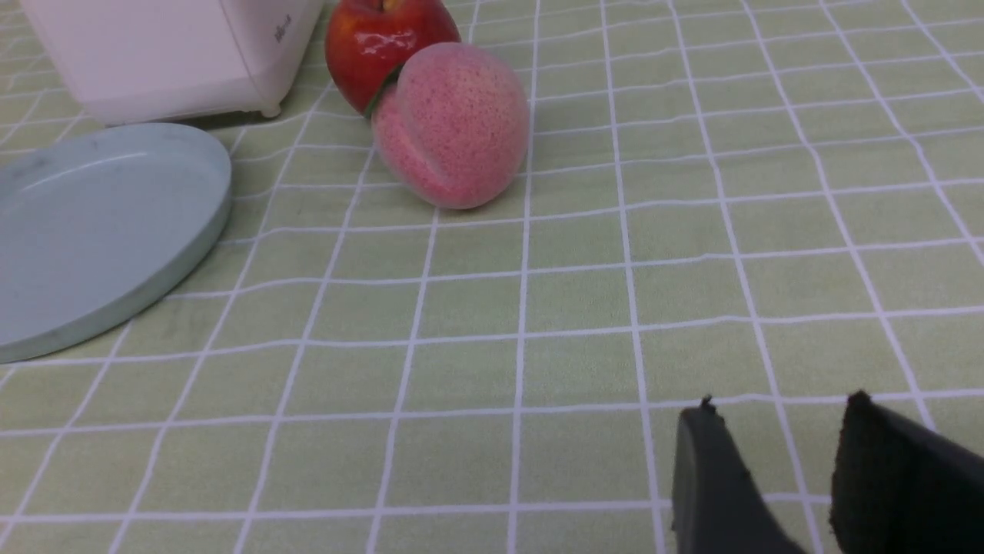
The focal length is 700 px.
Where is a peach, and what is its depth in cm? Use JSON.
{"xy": [452, 110], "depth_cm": 32.2}
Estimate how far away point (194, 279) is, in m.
0.357
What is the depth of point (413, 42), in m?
0.391
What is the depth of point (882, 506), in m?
0.096
